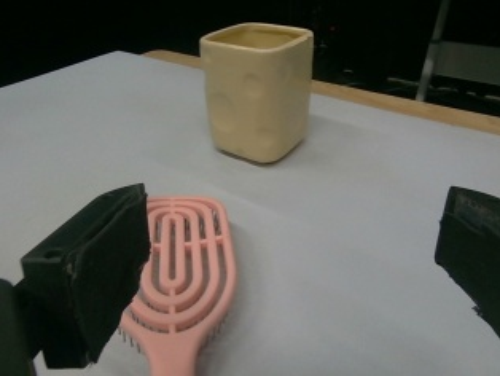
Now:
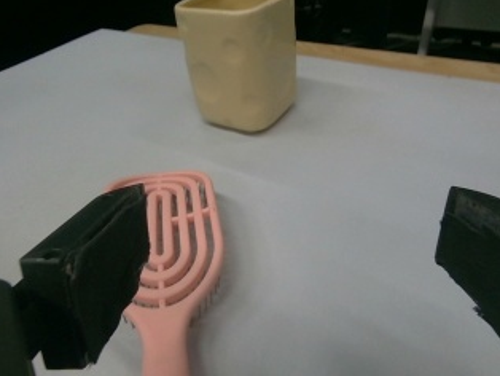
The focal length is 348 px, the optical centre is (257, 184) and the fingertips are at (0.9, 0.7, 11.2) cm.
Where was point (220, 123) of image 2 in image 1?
[232, 152]
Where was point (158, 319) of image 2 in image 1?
[167, 345]
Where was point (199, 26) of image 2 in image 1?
[223, 59]
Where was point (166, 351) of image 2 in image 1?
out of view
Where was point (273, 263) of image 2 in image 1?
[281, 296]
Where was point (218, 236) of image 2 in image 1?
[231, 265]
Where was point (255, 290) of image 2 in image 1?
[263, 322]
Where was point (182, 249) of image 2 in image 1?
[194, 275]
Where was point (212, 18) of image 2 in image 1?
[236, 53]
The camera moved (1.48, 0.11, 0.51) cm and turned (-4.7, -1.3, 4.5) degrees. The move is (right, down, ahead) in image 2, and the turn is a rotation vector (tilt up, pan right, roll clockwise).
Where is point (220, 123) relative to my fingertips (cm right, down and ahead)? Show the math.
In image 1: (232, 152)
Lens distortion: small
With the camera's turn undone = (232, 152) rotated by (4.7, 1.3, -4.5) degrees = (236, 125)
Parallax in x = 236 - 220 = 16 px
Pixels from centre = 236 - 257 = -21 px
Depth = (focal length × move right - pixels from centre × move ahead) / parallax = (348 × 1.48 - (-21) × 0.51) / 16 = (515.04 - (-10.71)) / 16 = 525.75 / 16 = 32.9 cm
Right of the camera = (x - centre x) × depth / focal length = (220 - 257) × 32.9 / 348 = -3.5 cm
Down from the camera = (y - centre y) × depth / focal length = (123 - 184) × 32.9 / 348 = -5.8 cm
From the fingertips = (right, down, depth) - fingertips = (-3.5, -5.8, 32.9) - (0.9, 0.7, 11.2) = (-4.4, -6.5, 21.7) cm
Between the fingers? no
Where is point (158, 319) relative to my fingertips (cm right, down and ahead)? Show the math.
In image 1: (167, 345)
Lens distortion: small
With the camera's turn undone = (167, 345) rotated by (4.7, 1.3, -4.5) degrees = (190, 317)
Parallax in x = 190 - 158 = 32 px
Pixels from centre = 190 - 257 = -67 px
Depth = (focal length × move right - pixels from centre × move ahead) / parallax = (348 × 1.48 - (-67) × 0.51) / 32 = (515.04 - (-34.17)) / 32 = 549.21 / 32 = 17.2 cm
Right of the camera = (x - centre x) × depth / focal length = (158 - 257) × 17.2 / 348 = -4.9 cm
Down from the camera = (y - centre y) × depth / focal length = (319 - 184) × 17.2 / 348 = 6.7 cm
From the fingertips = (right, down, depth) - fingertips = (-4.9, 6.7, 17.2) - (0.9, 0.7, 11.2) = (-5.8, 6.0, 6.0) cm
Between the fingers? no
